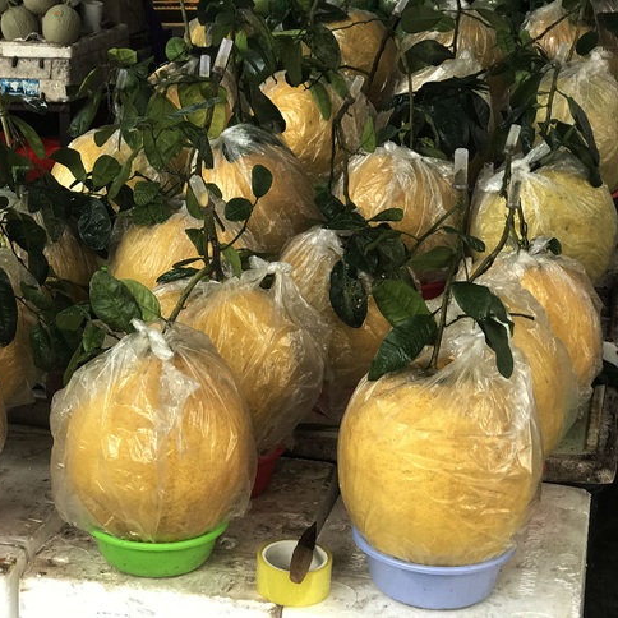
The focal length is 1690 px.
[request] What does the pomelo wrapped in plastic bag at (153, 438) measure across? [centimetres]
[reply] 24 cm
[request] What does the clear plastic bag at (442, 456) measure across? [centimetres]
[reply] 23 cm
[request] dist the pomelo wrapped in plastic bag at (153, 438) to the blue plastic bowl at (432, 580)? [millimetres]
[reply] 347 mm
